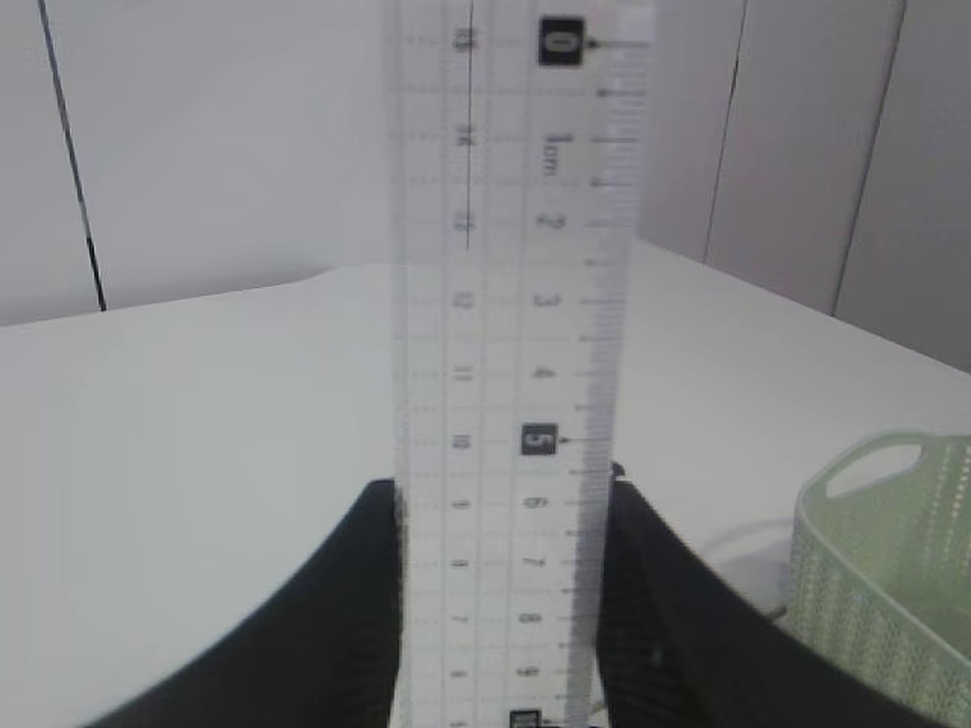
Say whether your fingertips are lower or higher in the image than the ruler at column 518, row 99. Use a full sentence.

In the image, the fingertips appear lower than the ruler at column 518, row 99.

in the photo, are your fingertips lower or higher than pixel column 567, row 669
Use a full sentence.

The fingertips are higher in the photo.

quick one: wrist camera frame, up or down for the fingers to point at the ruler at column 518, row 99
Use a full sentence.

To point right at the ruler, the image-frame shift for the gripper is up.

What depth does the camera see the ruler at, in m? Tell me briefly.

The depth of the ruler is 0.091 m.

